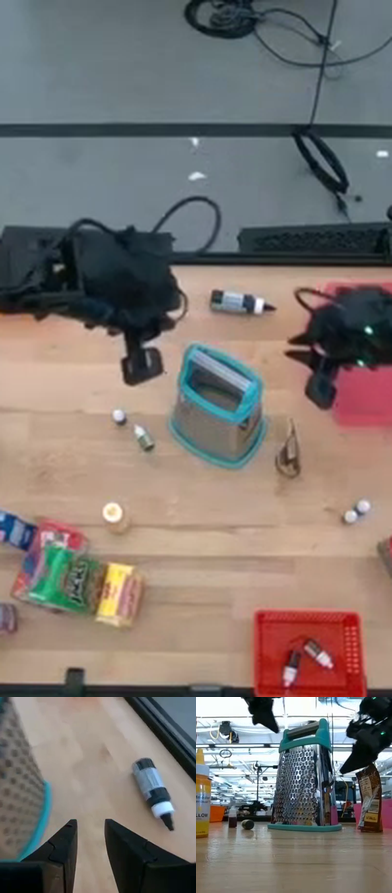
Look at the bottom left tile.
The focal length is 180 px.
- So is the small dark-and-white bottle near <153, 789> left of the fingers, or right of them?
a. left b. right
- b
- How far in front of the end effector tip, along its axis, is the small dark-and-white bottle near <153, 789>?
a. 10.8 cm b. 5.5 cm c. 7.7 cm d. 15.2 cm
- d
